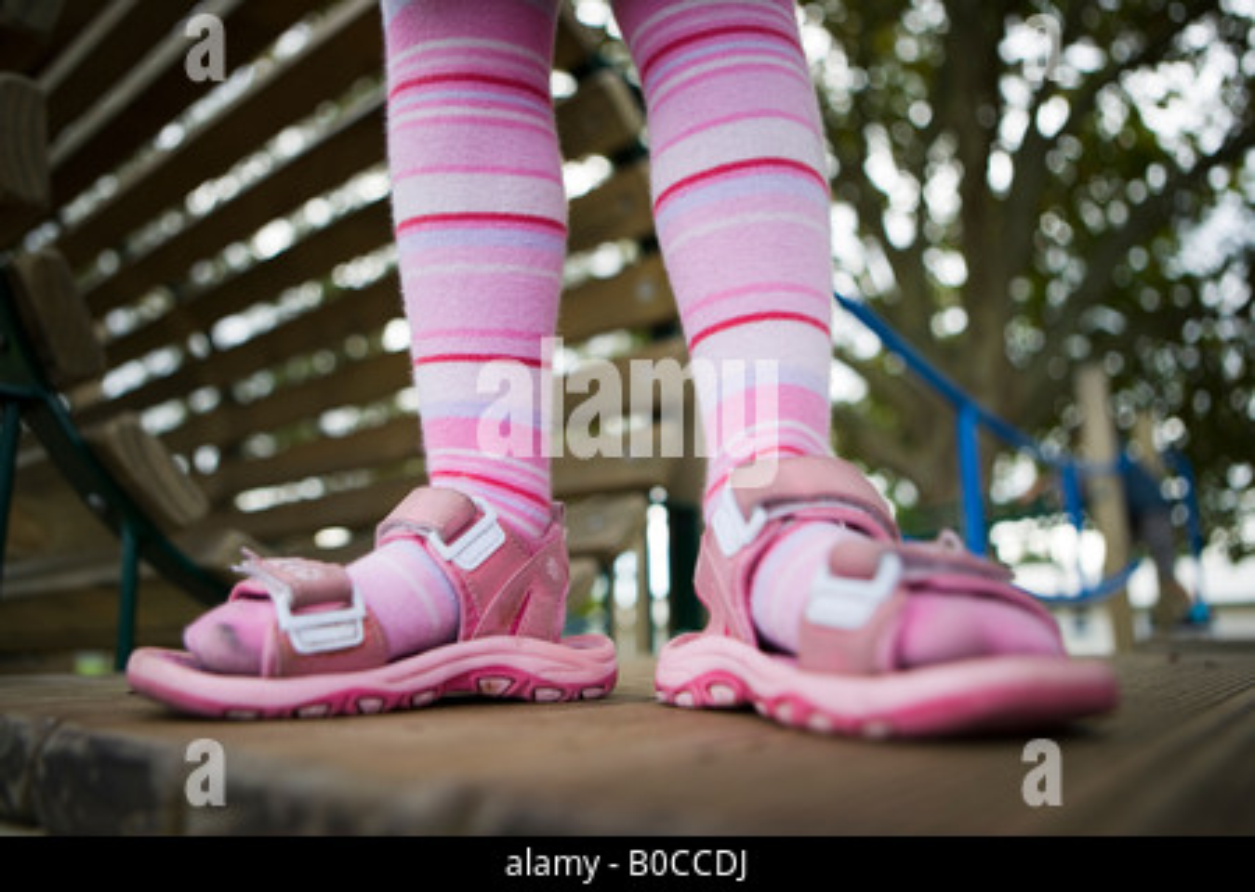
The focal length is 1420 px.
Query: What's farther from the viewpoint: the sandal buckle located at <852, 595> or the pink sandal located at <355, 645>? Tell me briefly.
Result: The pink sandal is farther.
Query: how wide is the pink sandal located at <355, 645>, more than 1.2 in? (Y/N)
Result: Y
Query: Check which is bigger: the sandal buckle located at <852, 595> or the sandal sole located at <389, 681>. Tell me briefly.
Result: The sandal sole wins.
